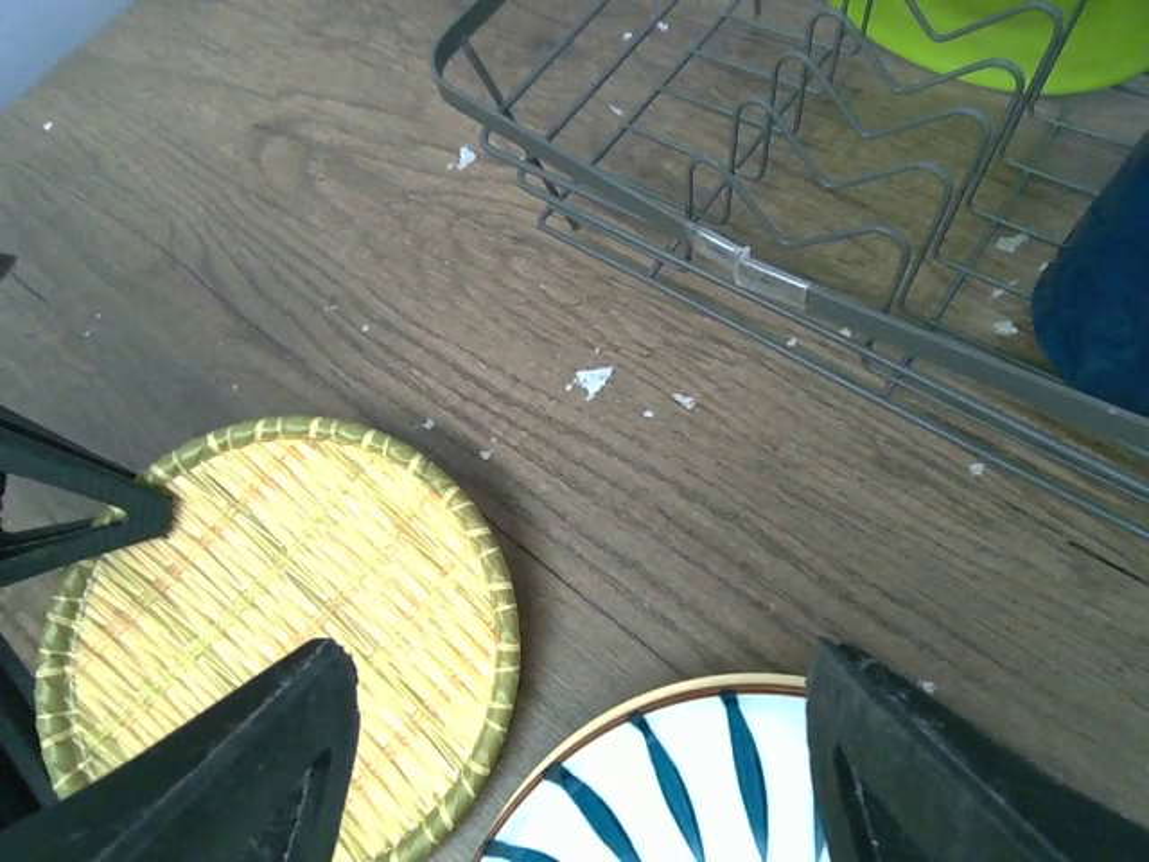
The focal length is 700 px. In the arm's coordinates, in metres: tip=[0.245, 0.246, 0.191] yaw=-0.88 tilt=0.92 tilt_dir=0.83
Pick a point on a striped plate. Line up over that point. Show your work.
Striped plate: pixel (692, 773)
Spot straight below the gripper: (663, 740)
Gap right in the image ~ 0.008 m
Gap up in the image ~ -0.009 m
Image right, in the arm's axes = (cos(yaw), sin(yaw)) = (cos(-0.88), sin(-0.88)) = (0.637, -0.771)
Image up, in the arm's axes = (-sin(yaw), cos(yaw)) = (0.771, 0.637)
Move = gap right * image right + gap up * image up = 0.008 * (0.637, -0.771) + (-0.009) * (0.771, 0.637) = (-0.002, -0.012) m
New position = tip + move = (0.245, 0.246) + (-0.002, -0.012) = (0.243, 0.234) m
Length of the move = sqrt((-0.002)**2 + (-0.012)**2) = 0.012 m
Lined up before moving (within 0.02 m)? 0.012 < 0.02, so yes
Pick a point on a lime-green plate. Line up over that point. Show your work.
Lime-green plate: pixel (1106, 49)
Spot straight below the gripper: (663, 740)
Gap right in the image ~ 0.193 m
Gap up in the image ~ 0.249 m
Image right, in the arm's axes = (cos(yaw), sin(yaw)) = (cos(-0.88), sin(-0.88)) = (0.637, -0.771)
Image up, in the arm's axes = (-sin(yaw), cos(yaw)) = (0.771, 0.637)
Move = gap right * image right + gap up * image up = 0.193 * (0.637, -0.771) + 0.249 * (0.771, 0.637) = (0.315, 0.010) m
New position = tip + move = (0.245, 0.246) + (0.315, 0.010) = (0.560, 0.256) m
Length of the move = sqrt(0.315**2 + 0.010**2) = 0.315 m
Lined up before moving (within 0.02 m)? 0.315 >= 0.02, so no
